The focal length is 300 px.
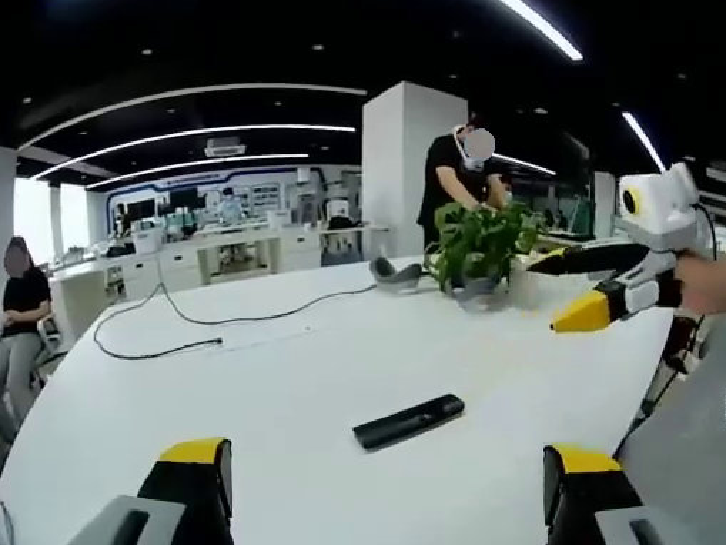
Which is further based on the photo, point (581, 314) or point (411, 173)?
point (411, 173)

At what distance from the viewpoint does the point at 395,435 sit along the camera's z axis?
31.6 centimetres

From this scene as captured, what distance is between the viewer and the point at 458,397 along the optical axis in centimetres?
39.0

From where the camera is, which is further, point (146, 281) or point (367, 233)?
point (367, 233)

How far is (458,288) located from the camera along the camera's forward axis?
2.697ft

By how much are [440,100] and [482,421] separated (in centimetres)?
353.9

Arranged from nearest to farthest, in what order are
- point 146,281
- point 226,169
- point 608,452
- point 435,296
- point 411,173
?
point 608,452, point 435,296, point 146,281, point 411,173, point 226,169

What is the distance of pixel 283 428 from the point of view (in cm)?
34.2

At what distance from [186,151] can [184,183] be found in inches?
26.13

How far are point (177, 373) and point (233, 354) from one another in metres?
0.12

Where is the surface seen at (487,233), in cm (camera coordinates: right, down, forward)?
(32.8, -10.9, 75.5)

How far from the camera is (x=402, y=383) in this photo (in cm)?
43.8

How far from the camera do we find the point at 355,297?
0.85m

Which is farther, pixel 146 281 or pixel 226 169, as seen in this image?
pixel 226 169

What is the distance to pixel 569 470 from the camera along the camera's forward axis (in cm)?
6.6

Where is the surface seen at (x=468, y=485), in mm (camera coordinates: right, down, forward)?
(103, 216, 237)

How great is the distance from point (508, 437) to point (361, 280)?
30.90 inches

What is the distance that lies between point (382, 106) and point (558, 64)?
81.29 inches

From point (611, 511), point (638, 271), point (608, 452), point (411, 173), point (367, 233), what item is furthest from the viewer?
point (367, 233)

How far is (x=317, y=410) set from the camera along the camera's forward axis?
1.249 feet

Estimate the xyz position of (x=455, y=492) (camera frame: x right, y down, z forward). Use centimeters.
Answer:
(8.8, 21.8, 23.1)

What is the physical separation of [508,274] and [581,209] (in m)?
1.31

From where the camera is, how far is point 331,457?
0.30m
